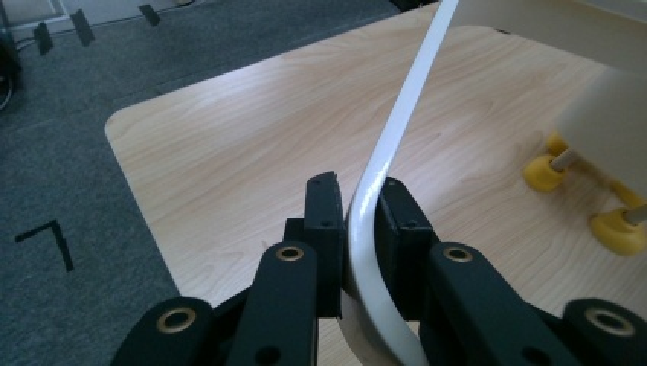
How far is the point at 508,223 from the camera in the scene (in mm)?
326

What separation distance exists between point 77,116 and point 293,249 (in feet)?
4.324

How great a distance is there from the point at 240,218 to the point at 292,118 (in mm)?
126

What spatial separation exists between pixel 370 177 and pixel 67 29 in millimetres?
1674

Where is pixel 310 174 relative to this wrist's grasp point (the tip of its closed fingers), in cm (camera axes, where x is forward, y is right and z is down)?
(21.1, -2.2, -1.6)

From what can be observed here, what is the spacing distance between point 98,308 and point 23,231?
1.029 feet

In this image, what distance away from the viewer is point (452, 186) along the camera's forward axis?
338mm

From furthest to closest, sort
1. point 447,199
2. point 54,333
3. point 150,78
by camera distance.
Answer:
point 150,78
point 54,333
point 447,199

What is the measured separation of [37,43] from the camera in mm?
1224

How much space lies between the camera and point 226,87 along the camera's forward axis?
36.6 centimetres

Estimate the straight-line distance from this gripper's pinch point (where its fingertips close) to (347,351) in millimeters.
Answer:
183

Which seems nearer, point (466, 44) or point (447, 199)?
point (447, 199)

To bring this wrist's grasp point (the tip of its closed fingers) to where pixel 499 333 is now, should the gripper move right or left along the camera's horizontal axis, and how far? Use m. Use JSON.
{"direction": "right", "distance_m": 0.017}

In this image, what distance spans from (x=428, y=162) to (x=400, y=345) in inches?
11.89

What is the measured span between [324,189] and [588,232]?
1.185ft

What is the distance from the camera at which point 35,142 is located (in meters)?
1.019

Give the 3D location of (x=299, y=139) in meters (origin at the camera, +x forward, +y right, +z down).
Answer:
(0.343, -0.025, -0.045)

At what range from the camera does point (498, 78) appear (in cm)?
43.4

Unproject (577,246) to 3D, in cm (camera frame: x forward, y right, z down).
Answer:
(32.3, 25.0, 6.2)

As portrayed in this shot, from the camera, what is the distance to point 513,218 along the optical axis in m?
0.329

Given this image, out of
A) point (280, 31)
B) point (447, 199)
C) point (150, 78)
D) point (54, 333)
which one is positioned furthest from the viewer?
point (280, 31)

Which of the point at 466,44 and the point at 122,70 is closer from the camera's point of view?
the point at 466,44

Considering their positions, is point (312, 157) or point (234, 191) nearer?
point (234, 191)

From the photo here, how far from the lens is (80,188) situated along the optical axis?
0.964m

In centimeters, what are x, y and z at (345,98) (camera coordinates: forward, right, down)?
(38.1, 2.5, -9.7)

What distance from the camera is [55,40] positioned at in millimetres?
1246

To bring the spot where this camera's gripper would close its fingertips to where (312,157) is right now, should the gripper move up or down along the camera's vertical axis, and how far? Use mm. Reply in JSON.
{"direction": "up", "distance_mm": 33}
